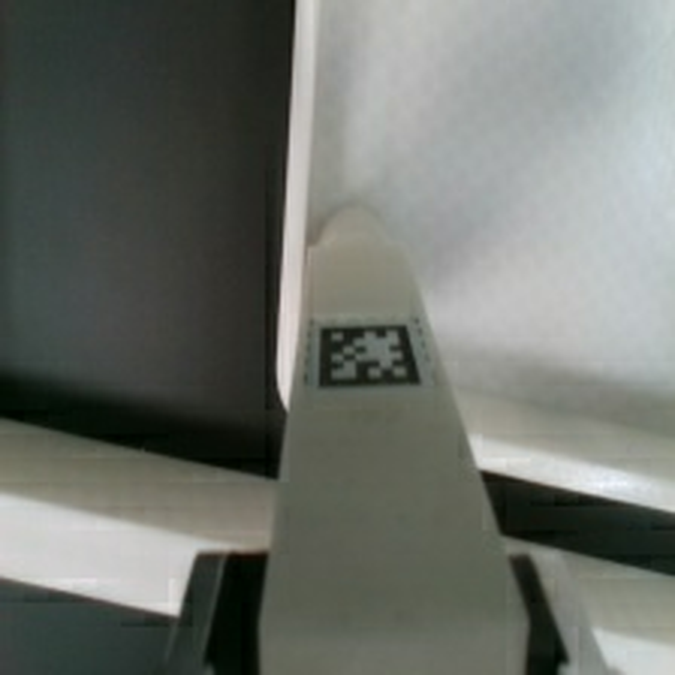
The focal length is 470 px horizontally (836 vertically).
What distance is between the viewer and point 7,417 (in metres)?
0.20

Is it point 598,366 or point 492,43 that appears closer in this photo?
point 492,43

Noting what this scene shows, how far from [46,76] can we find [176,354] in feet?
0.23

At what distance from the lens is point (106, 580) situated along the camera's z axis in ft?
0.57

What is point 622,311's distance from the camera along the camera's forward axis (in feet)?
0.62

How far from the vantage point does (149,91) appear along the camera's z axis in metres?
0.17

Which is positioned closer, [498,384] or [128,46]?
[128,46]

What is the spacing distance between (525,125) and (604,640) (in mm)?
115

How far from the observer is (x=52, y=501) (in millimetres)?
174

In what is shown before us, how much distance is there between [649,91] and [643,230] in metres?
0.03

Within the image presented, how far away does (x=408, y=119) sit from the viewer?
0.17 meters

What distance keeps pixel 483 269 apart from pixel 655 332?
0.235 feet

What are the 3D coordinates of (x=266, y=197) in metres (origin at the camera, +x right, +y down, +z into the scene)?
(-0.029, -0.029, 0.180)

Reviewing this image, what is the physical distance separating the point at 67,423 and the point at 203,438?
0.180ft

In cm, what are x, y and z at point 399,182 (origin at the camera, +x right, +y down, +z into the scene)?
(2.1, -3.1, 17.7)

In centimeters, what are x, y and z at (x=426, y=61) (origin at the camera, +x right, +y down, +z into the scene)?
(3.0, -5.4, 16.9)

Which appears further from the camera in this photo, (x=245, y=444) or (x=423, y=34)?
(x=245, y=444)

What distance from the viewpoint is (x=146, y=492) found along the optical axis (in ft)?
0.61

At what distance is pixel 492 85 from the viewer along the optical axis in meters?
0.17

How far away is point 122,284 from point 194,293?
0.091ft

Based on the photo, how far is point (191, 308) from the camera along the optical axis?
0.19 meters
